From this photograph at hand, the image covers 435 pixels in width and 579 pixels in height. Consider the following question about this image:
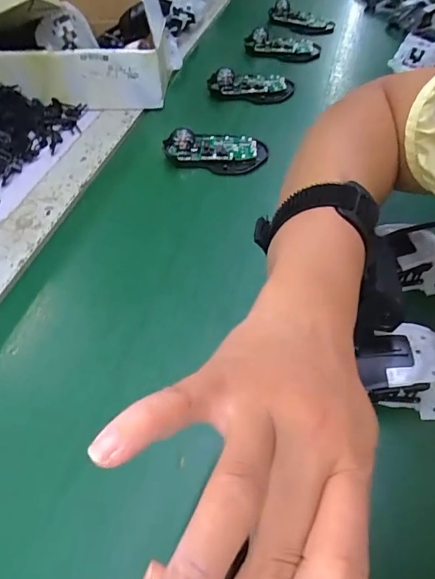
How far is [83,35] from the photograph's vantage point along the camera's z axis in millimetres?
578

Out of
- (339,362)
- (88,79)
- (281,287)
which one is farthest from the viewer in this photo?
(88,79)

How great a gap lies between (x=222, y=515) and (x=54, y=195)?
41.1 centimetres

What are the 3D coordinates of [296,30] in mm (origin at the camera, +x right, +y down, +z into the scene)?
(137, -448, 753)

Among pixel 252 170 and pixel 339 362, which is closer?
pixel 339 362

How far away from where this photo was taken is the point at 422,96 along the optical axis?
0.919 feet

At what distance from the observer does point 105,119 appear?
0.555 meters

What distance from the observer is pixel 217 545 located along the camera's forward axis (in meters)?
0.117

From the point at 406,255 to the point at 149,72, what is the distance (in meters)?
0.389

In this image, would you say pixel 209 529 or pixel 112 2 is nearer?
pixel 209 529

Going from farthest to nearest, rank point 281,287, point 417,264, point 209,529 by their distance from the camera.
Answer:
point 417,264 > point 281,287 > point 209,529

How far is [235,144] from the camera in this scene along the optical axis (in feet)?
1.647

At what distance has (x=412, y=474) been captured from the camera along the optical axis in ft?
0.962

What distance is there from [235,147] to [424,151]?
0.855 ft

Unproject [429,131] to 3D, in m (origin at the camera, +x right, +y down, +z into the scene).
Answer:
(0.131, -0.098, 0.268)

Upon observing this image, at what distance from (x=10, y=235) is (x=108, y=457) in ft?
1.122

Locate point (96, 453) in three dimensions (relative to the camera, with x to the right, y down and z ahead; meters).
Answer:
(-0.036, 0.048, 0.128)

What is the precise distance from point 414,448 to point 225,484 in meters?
0.225

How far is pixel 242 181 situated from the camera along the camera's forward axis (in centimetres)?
48.5

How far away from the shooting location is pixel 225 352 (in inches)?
6.97

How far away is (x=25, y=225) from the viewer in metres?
0.426

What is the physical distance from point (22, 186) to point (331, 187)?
364 mm

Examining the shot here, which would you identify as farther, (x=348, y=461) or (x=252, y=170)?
(x=252, y=170)
